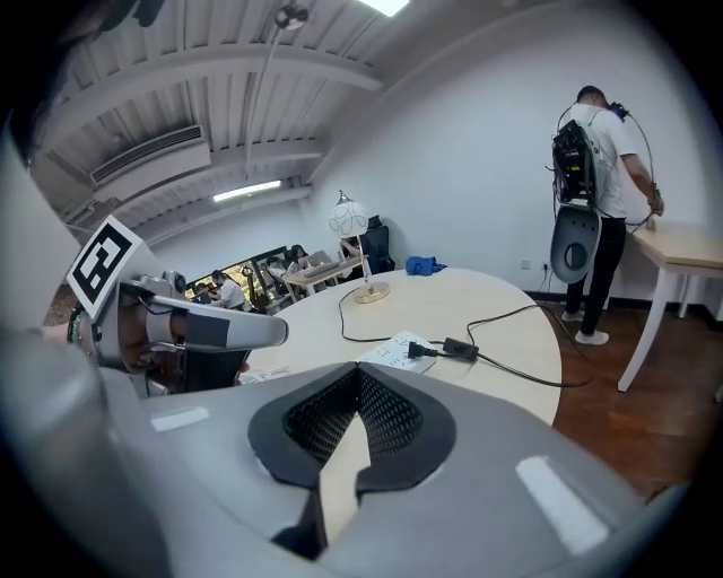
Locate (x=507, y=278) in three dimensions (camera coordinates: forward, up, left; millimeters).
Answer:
(1243, 36, -1293)

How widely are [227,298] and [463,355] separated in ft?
7.25

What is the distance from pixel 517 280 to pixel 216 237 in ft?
14.07

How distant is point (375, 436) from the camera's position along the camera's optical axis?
0.08m

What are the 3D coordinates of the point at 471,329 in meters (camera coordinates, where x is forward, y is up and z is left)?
(0.292, -0.091, -0.213)

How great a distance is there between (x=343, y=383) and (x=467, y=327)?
0.995 ft

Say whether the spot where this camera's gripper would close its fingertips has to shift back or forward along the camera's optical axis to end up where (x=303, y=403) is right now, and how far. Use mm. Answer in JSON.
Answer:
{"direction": "back", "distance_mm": 45}

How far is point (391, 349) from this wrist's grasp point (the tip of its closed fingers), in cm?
18.3

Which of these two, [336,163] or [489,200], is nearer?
[489,200]

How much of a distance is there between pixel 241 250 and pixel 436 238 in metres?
3.24

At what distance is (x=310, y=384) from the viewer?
77 mm

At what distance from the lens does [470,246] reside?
1410mm

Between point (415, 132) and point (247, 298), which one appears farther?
point (247, 298)

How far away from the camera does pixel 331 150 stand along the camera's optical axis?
209.7 centimetres

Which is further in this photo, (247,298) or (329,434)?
(247,298)

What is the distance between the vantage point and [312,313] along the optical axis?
616mm

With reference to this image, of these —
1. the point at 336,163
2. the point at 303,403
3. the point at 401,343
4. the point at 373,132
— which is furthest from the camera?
the point at 336,163

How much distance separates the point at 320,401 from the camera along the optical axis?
6.9 centimetres

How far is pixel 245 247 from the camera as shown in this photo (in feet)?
9.17

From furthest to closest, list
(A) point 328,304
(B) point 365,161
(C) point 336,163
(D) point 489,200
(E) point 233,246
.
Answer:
(E) point 233,246 > (C) point 336,163 > (B) point 365,161 > (D) point 489,200 > (A) point 328,304

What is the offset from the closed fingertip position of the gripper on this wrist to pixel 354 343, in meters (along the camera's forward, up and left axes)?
(0.261, -0.085, 0.012)

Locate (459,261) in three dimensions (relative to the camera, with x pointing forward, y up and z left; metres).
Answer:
(1.553, 0.210, -0.961)

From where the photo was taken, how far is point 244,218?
270.4cm

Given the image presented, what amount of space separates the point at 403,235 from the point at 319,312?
5.313ft

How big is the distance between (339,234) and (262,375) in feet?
1.37

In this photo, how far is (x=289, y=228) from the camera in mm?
3204

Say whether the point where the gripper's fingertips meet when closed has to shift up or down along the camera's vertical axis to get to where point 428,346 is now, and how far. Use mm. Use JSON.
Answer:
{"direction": "down", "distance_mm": 48}
